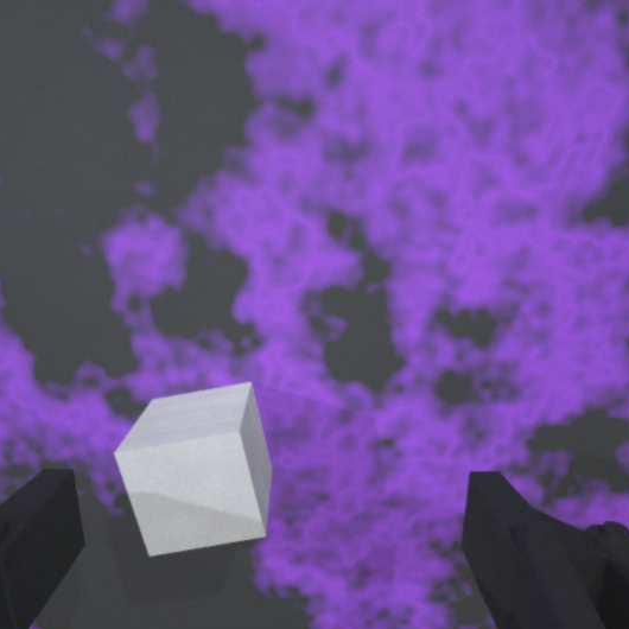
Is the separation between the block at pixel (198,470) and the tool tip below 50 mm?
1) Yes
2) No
1) Yes
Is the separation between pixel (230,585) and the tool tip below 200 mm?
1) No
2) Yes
2) Yes
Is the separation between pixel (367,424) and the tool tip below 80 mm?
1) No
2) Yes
2) Yes
